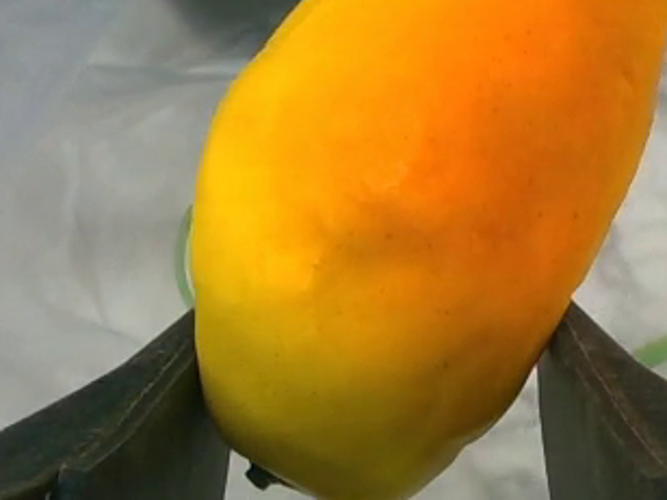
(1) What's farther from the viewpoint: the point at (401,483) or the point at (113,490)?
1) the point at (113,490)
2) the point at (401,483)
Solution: 2
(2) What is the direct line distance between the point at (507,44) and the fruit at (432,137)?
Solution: 1.7 cm
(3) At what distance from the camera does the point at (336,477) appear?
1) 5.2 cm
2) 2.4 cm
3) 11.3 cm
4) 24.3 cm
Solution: 3
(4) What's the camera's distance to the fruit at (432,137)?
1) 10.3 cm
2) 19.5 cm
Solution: 1
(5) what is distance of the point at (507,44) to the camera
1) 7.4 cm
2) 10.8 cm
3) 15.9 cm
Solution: 2
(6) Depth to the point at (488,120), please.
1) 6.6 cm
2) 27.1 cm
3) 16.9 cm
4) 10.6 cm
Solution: 4
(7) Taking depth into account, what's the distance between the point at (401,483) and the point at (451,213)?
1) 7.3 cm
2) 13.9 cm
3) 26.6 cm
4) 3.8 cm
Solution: 4
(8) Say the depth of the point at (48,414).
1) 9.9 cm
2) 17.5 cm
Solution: 1
